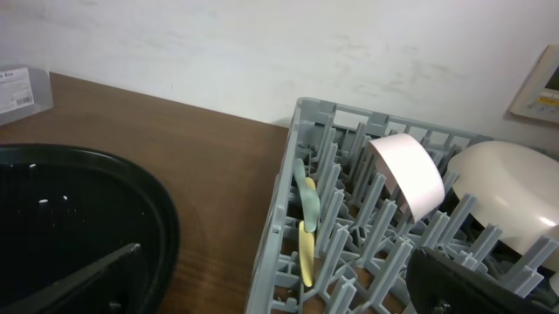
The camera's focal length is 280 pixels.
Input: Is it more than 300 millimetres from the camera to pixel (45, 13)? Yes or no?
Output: yes
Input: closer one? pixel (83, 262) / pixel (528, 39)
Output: pixel (83, 262)
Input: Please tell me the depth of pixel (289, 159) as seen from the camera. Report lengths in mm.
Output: 307
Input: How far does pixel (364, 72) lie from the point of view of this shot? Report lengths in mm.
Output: 556
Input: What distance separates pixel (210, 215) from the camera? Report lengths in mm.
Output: 355
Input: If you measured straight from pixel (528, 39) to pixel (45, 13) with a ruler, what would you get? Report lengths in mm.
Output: 958
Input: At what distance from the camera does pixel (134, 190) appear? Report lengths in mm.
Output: 363
